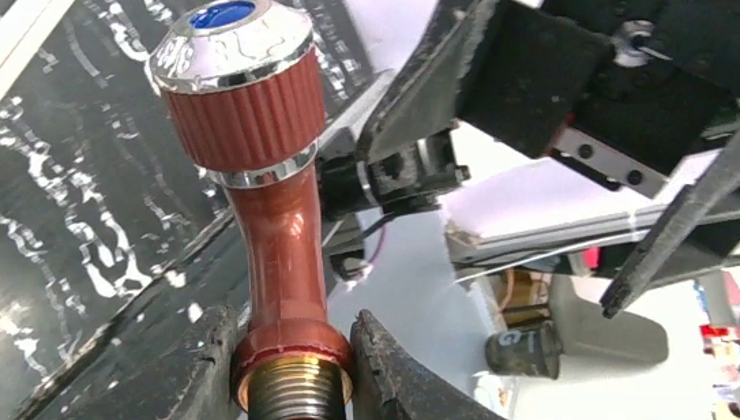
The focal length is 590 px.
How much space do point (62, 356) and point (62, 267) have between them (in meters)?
0.054

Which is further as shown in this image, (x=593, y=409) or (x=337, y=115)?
(x=593, y=409)

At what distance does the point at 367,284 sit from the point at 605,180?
0.445 metres

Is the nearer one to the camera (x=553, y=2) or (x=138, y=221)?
(x=553, y=2)

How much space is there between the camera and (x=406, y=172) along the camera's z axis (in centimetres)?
53.1

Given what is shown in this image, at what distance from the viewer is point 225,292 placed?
46.4 cm

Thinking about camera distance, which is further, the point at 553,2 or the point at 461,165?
the point at 461,165

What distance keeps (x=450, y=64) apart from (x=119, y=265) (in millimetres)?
272

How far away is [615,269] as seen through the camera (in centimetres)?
151.1

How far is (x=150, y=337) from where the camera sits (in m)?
0.390

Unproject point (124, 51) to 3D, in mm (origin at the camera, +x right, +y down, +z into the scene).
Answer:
(-182, -118, 425)

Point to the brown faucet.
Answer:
(274,252)

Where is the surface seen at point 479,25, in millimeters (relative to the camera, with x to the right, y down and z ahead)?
(37, -64, 215)

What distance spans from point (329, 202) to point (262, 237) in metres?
0.447

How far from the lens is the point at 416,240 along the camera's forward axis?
2.638ft

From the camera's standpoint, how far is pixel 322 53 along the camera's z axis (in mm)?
690

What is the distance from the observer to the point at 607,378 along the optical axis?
3.129 metres

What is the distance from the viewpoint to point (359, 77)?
75.9cm
